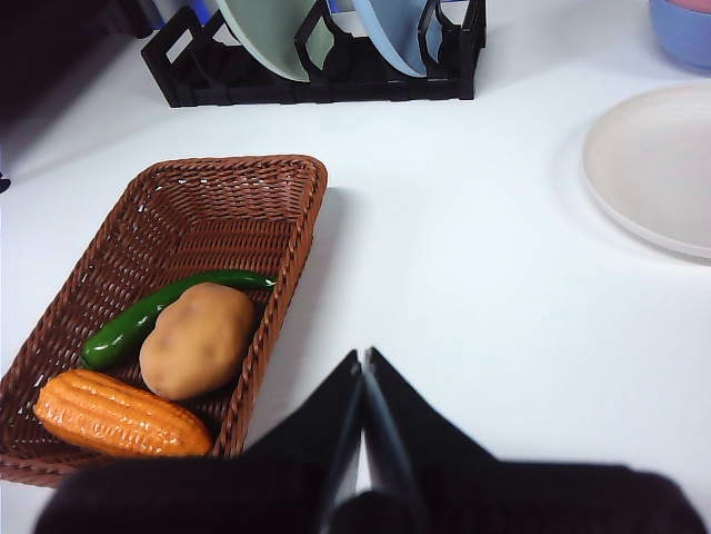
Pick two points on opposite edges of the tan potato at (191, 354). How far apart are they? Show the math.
Real size: about 8.3 cm
Edge pixels: (170, 398), (226, 285)
Size in the image = sqrt((226 - 170)^2 + (398 - 285)^2) = 126 px
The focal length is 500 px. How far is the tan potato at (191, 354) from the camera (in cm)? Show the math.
Depth = focal length * real size / size in the image = 500 * 8.3 / 126 = 32.9 cm
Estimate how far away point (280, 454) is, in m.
0.08
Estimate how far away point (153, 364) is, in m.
0.33
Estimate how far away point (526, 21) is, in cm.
63.4
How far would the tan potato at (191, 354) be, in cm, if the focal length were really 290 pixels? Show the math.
Depth = focal length * real size / size in the image = 290 * 8.3 / 126 = 19.1 cm
